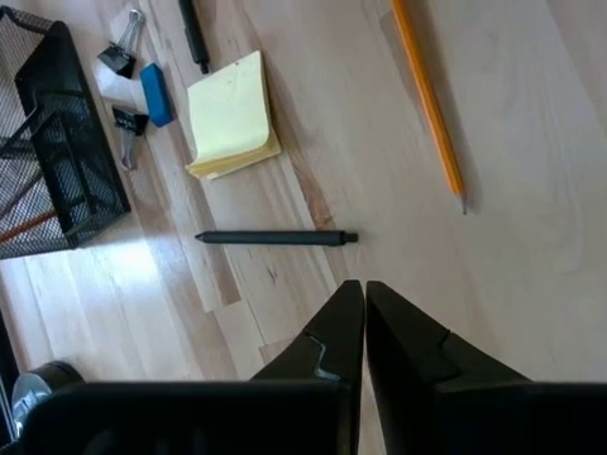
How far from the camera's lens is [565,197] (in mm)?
202

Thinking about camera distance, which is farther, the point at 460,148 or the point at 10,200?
the point at 10,200

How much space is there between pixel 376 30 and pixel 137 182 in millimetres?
252

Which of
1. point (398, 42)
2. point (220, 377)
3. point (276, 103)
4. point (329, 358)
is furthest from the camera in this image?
point (220, 377)

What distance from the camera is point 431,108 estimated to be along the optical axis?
0.762 ft

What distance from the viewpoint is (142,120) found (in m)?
0.369

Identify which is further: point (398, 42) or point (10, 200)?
point (10, 200)

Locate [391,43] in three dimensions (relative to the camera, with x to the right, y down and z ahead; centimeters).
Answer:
(5.3, -11.2, 24.5)

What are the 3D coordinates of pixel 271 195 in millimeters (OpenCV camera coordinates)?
(-23, -24, 305)

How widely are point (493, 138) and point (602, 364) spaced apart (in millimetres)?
132

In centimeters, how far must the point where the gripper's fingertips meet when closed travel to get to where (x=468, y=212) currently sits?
14.6

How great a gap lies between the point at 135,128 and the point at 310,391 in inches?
14.88

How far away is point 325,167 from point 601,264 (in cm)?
17.0

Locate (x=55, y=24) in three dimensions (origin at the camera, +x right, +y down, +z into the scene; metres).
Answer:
(-0.245, -0.201, 0.422)

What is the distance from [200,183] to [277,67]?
0.374 ft

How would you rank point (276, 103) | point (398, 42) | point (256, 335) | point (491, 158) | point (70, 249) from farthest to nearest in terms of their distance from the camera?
point (70, 249) > point (256, 335) > point (276, 103) > point (398, 42) > point (491, 158)

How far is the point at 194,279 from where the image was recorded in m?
0.358

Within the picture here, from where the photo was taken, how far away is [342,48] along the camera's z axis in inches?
10.36

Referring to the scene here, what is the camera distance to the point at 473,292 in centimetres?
23.2

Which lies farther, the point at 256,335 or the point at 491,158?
the point at 256,335

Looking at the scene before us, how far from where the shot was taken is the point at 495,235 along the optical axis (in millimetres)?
223

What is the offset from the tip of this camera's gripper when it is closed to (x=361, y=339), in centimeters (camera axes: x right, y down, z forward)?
(-0.8, 0.0, -3.7)

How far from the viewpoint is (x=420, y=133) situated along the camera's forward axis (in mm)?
241

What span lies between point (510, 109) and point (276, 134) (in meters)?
0.156

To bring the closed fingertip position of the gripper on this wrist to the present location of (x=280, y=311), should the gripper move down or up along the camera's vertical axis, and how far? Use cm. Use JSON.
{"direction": "down", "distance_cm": 4.3}

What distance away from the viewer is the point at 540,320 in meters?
0.214

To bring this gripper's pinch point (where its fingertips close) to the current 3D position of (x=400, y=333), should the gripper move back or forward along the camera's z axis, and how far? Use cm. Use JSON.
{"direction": "back", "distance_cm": 3.6}
